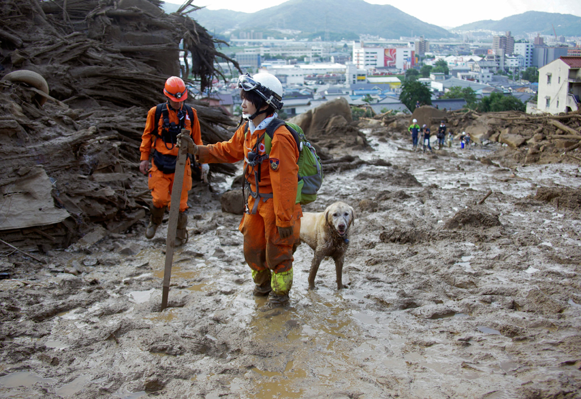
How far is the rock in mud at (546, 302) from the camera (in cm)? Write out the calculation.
Edge pixels: (526, 296), (564, 309)
Actual size ≈ 36.7 cm
Size in pixels = √((564 − 526)² + (309 − 296)²) = 40 px
Focal length ≈ 410 px
Distance = focal length × actual size / size in pixels = 410 × 36.7 / 40 = 376.2 cm
